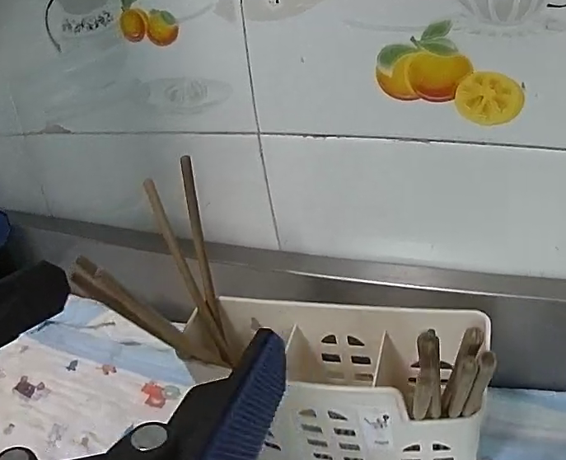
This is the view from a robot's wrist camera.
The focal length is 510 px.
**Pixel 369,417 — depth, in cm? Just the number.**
28.4

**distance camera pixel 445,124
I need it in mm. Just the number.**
325

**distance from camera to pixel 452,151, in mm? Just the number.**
333

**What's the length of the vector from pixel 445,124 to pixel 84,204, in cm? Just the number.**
41.0

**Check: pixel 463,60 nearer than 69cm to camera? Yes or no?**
yes

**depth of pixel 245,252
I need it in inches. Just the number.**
18.0

